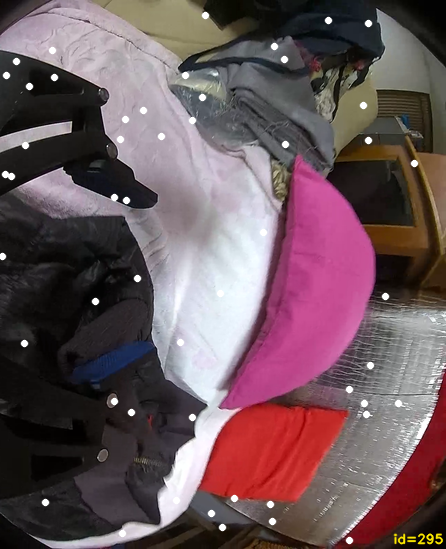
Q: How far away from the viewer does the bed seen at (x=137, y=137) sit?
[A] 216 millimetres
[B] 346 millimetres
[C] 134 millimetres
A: A
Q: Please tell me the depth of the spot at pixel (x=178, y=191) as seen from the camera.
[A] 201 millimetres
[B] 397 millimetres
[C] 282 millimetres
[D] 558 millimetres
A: C
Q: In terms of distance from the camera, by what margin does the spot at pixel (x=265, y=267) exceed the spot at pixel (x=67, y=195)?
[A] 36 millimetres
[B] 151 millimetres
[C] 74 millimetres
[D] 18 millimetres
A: B
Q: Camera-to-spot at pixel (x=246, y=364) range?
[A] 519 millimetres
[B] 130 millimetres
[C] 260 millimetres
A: C
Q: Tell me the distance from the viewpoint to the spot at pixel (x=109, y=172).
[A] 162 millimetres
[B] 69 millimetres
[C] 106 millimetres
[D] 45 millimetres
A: B
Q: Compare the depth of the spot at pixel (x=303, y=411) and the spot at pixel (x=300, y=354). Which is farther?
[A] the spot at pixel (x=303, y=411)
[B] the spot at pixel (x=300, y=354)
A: A
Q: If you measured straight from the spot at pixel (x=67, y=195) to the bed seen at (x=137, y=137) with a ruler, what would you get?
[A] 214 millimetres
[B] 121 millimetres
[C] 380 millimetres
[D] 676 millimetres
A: B
